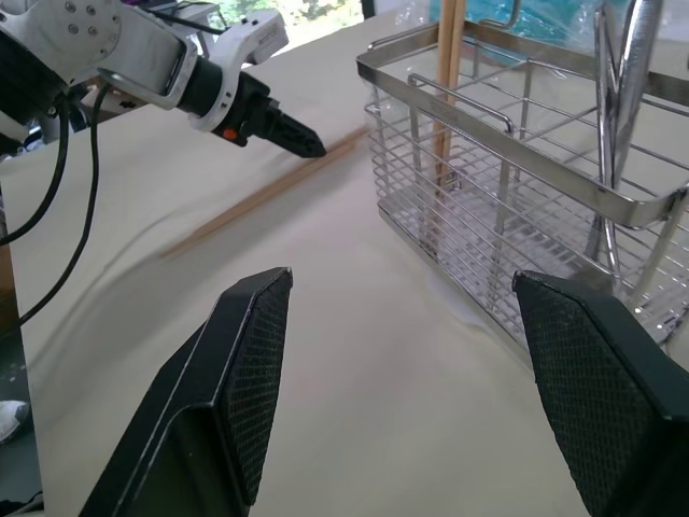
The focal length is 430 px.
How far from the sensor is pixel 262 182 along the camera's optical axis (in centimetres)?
44.3

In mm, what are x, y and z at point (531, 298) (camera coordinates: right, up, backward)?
(42, -9, -93)

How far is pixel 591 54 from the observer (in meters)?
0.209

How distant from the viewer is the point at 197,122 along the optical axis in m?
0.357

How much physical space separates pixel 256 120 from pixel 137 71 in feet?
0.343

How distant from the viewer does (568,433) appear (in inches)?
2.97

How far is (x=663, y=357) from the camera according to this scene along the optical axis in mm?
62

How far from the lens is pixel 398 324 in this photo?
11.12 inches

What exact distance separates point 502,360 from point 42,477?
280mm

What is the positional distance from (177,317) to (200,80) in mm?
186

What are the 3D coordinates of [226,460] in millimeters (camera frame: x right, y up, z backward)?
(-17, -29, -61)

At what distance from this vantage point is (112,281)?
36.7 cm

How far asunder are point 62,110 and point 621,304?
34.1 cm

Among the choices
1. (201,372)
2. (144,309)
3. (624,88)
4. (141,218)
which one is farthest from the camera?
(141,218)

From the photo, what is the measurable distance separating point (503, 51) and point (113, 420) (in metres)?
0.336

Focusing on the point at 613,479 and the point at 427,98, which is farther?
the point at 427,98

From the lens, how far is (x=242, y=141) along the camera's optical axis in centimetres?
38.9

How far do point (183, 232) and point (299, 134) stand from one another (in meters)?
0.145

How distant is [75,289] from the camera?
36.7cm

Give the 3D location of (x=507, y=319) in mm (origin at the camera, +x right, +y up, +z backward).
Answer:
(103, -37, -262)

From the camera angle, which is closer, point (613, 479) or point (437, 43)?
point (613, 479)

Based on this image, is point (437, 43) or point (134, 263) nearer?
point (437, 43)

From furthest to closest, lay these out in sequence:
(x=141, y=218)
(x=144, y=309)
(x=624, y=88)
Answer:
(x=141, y=218) → (x=144, y=309) → (x=624, y=88)
